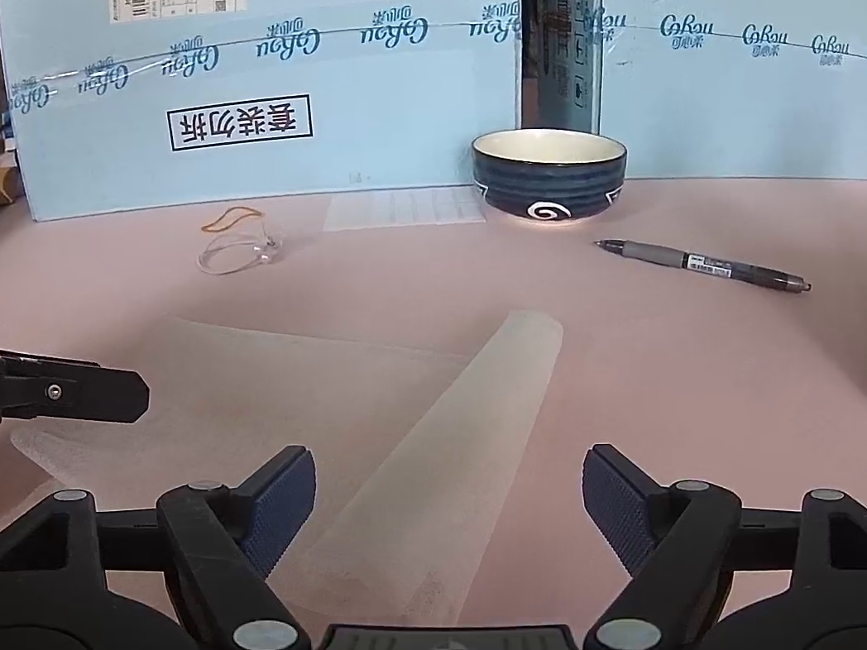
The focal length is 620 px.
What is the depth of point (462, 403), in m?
0.251
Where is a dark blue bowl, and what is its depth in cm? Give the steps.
Location: (551, 174)
Endpoints: (472, 174), (625, 174)
Size in pixels = 625 − 472 = 153 px
Physical size ≈ 10.8 cm
Distance from the camera = focal length × physical size / size in pixels = 620 × 10.8 / 153 = 43.8 cm
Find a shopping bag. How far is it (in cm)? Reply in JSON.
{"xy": [332, 394], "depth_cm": 26.8}
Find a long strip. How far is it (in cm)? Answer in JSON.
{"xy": [464, 443], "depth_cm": 22.9}
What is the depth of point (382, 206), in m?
0.486
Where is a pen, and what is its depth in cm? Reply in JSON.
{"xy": [704, 263], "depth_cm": 36.0}
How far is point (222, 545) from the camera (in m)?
0.075
